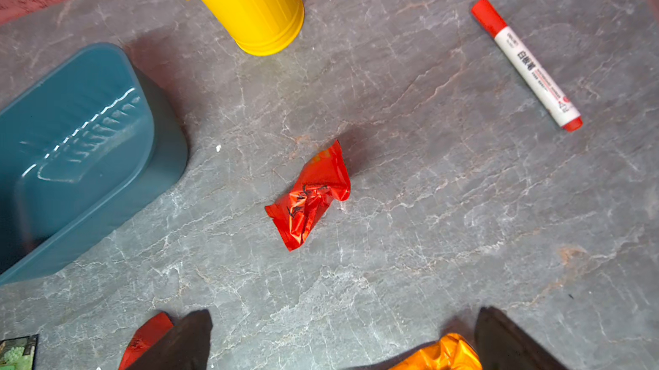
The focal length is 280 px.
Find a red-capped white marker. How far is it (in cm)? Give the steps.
Location: (526, 64)
Edge pixels: (477, 2), (577, 129)
Apparent size = sqrt((577 - 477)^2 + (129 - 2)^2) = 162 px
True size ≈ 14.4 cm
Distance from the camera = focal length * true size / apparent size = 280 * 14.4 / 162 = 24.9 cm
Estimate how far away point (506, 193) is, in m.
0.254
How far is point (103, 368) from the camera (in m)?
0.286
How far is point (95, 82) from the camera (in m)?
0.326
